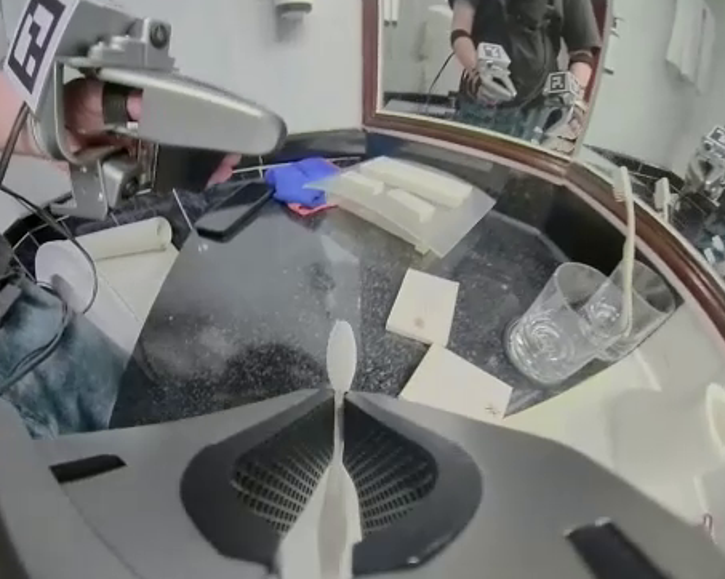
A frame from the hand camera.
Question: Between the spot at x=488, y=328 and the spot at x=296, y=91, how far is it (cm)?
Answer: 50.8 centimeters

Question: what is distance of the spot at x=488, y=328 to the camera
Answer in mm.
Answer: 249 millimeters

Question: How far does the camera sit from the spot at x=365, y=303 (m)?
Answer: 0.270 meters

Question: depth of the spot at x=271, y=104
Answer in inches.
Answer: 14.6 inches

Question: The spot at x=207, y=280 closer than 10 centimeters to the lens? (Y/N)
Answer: N

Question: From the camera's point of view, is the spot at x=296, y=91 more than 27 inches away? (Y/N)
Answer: N

